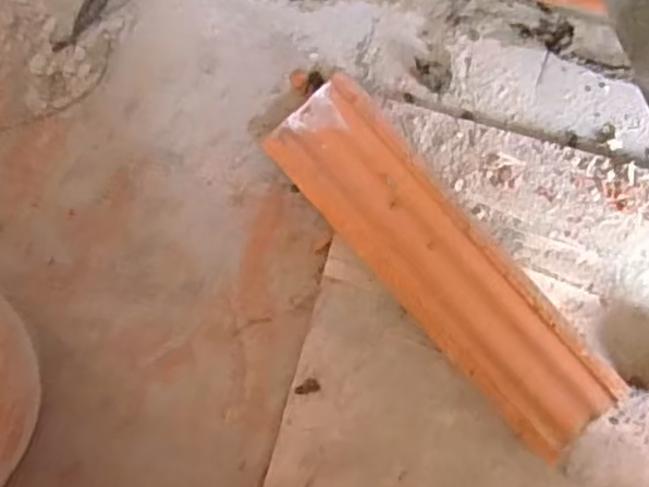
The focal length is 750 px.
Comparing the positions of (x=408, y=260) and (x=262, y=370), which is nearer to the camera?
(x=408, y=260)

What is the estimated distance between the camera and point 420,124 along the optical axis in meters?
0.409

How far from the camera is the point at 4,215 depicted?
457 millimetres

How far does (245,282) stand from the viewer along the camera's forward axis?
1.445 feet

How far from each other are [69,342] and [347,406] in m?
0.174

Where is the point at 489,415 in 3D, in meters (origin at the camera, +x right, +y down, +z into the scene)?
(0.092, 0.095, 0.413)

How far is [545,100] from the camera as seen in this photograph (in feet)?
1.349

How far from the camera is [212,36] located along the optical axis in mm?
435

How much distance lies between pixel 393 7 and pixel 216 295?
0.640 ft

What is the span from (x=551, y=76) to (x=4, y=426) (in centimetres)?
34.2

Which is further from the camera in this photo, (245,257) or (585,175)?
(245,257)

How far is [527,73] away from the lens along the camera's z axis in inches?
16.22

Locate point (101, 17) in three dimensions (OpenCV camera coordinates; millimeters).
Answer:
(-131, -132, 441)

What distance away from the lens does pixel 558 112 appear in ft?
1.348

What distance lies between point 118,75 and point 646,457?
0.366m

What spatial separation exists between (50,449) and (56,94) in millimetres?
214

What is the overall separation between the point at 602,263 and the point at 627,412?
82mm

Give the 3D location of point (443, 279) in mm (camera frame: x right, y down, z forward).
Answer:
(63, 19, 396)

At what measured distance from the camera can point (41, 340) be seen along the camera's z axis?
0.459 m

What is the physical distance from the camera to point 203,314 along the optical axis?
44.4 centimetres
